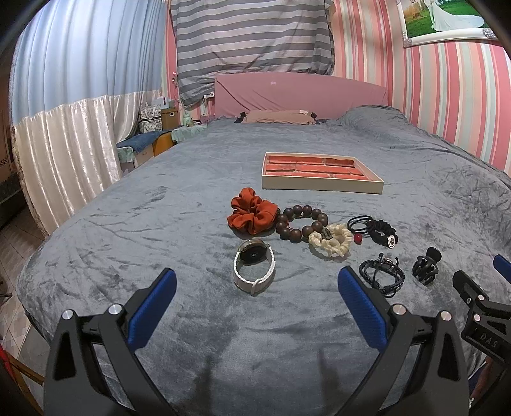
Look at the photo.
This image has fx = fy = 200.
If this photo were mirrored left-to-right, would the cream scrunchie @ column 331, row 245 appear on the right or left of the watch? Answer: left
Of the two ends of the x-interval covering the watch and the cream scrunchie @ column 331, row 245, which, right or left, is set by the watch? Answer: left
